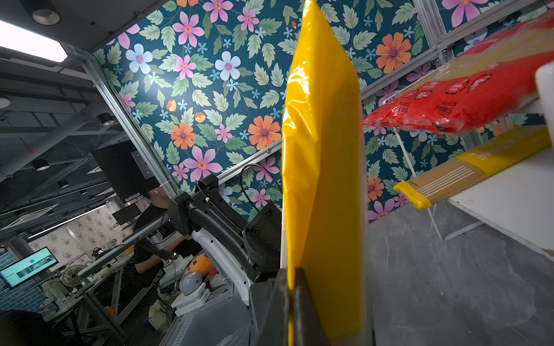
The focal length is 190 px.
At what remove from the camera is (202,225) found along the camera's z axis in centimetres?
38.0

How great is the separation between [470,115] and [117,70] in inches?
36.63

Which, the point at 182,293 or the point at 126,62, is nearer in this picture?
the point at 126,62

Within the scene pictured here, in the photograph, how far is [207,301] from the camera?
0.778 meters

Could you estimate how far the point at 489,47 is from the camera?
280mm

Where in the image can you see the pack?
[324, 179]

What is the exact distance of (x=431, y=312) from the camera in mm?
369

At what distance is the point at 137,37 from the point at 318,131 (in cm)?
86.8

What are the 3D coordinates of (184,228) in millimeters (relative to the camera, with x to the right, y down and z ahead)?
(-220, 120, 401)

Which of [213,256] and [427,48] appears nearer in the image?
[213,256]

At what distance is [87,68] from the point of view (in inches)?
24.66

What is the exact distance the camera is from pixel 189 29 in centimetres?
64.3

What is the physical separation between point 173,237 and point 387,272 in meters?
0.815

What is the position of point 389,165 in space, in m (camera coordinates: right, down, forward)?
(0.372, -0.007, 0.729)

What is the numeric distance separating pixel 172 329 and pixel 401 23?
131.8 cm

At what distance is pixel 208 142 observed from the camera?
70.6 centimetres

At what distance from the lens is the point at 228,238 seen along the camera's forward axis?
349 millimetres

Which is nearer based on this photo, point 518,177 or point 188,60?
point 518,177
